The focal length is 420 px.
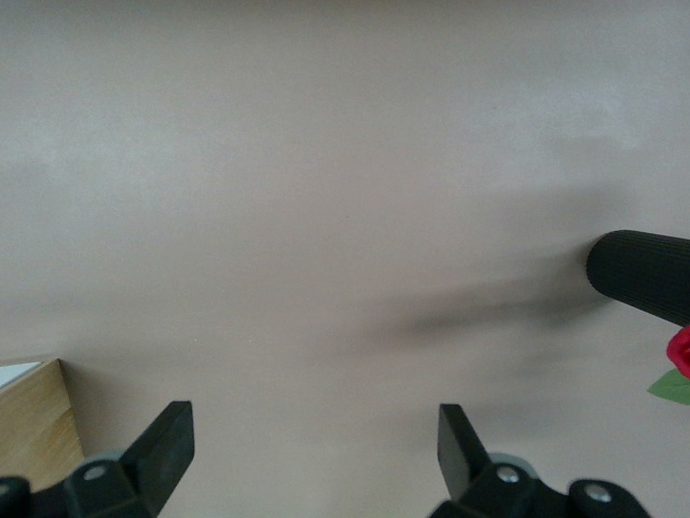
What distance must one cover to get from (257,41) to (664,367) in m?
0.729

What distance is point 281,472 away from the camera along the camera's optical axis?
24.53 inches

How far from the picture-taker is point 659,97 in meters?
0.540

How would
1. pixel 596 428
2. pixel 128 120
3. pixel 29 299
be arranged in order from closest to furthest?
1. pixel 128 120
2. pixel 29 299
3. pixel 596 428

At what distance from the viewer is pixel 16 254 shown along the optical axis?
1.801 feet

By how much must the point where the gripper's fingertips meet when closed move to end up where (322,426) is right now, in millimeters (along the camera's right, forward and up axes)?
(-26, 447, -184)

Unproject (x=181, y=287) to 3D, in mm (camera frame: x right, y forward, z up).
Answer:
(-225, 565, -36)

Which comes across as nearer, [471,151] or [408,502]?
[471,151]

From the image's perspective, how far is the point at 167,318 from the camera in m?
0.572

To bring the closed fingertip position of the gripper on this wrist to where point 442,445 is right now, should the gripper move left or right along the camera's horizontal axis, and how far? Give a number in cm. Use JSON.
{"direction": "right", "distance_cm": 4.4}

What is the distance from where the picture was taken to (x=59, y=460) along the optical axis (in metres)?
0.560

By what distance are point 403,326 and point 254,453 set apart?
0.959 feet

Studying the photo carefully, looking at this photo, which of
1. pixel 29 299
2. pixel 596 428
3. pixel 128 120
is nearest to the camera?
pixel 128 120

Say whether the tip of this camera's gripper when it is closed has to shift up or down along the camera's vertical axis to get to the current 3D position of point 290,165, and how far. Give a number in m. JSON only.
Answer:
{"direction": "up", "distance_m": 0.183}

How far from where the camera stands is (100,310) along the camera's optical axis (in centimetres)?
56.7

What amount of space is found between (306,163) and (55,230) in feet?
1.125

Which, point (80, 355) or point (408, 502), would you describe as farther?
point (408, 502)

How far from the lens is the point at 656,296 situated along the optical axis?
1.487ft

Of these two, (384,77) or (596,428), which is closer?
(384,77)

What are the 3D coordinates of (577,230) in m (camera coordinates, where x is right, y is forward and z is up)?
(0.315, 0.569, 0.042)

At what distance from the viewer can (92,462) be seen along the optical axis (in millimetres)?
166

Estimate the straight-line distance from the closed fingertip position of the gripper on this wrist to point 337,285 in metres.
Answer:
0.409

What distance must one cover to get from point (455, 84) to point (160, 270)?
0.457m

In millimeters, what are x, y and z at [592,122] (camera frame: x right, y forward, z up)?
(321, 543, 181)

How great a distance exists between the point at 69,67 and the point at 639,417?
924 millimetres

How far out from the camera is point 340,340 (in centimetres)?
58.7

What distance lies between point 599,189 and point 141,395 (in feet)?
2.294
